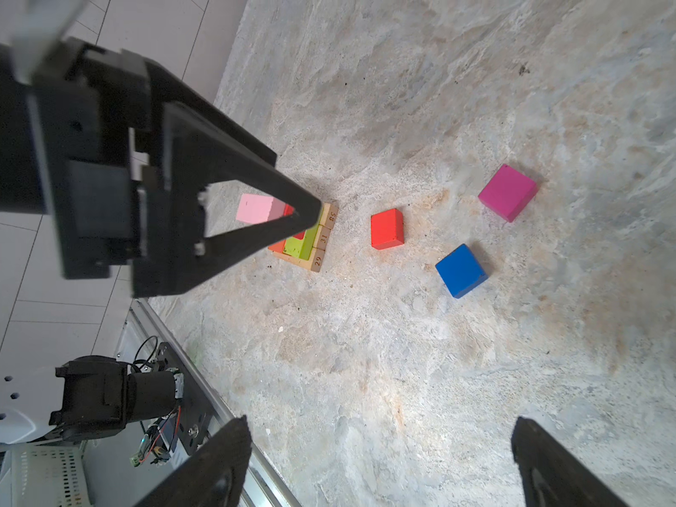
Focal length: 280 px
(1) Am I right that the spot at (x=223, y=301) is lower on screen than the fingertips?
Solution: no
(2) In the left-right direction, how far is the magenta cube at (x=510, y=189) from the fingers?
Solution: right by 4.0 in
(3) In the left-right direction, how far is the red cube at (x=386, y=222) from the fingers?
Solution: right by 0.4 in
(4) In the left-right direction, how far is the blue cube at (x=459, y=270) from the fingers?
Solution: right by 2.6 in
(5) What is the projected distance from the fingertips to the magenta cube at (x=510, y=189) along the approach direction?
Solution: about 6.1 in
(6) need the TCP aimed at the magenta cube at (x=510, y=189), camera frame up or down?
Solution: up
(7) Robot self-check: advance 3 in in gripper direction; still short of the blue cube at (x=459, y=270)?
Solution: yes
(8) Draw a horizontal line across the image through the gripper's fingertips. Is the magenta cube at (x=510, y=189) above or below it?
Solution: above
